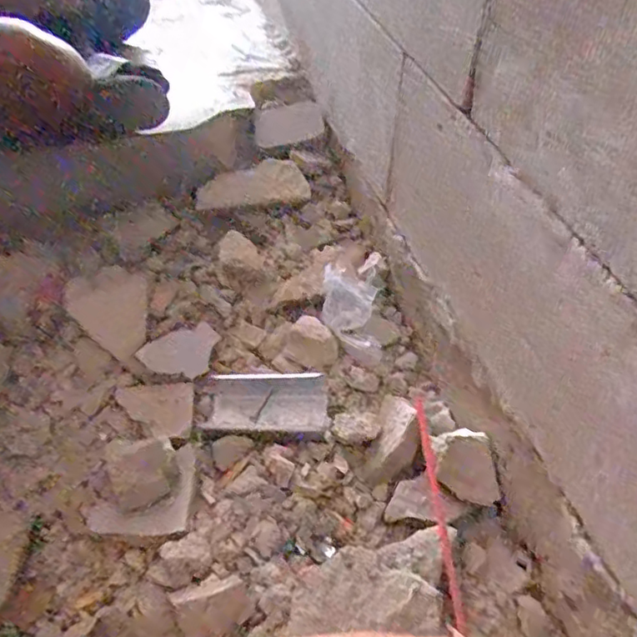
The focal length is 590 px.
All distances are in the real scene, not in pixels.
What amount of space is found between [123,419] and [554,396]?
1.562 ft

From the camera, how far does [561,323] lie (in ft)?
1.50

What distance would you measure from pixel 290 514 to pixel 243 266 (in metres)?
0.37

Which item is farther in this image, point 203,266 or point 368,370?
point 203,266

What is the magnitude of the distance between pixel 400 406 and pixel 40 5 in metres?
0.67

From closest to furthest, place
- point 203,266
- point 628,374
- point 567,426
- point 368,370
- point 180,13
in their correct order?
point 628,374 < point 567,426 < point 368,370 < point 203,266 < point 180,13

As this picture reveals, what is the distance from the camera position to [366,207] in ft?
2.91

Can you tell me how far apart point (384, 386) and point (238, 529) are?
0.25 metres

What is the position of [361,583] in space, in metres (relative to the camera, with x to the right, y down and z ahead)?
(0.040, 0.244, 0.544)

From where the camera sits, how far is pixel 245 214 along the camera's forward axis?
894 mm

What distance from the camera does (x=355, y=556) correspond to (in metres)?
0.57

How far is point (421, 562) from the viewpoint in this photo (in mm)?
582

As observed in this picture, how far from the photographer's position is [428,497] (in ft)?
2.03

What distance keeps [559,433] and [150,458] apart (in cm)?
41.0

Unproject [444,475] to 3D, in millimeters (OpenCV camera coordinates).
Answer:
(133, 165, 620)

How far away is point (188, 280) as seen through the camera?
33.19 inches

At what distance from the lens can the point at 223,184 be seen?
2.973ft

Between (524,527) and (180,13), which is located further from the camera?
(180,13)

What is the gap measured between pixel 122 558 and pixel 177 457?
11.3 cm

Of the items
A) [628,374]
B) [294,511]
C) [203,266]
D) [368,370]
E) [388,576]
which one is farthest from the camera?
[203,266]

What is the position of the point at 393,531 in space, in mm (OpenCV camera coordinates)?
(79, 223, 617)

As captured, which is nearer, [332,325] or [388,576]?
[388,576]

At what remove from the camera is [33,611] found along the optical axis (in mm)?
572
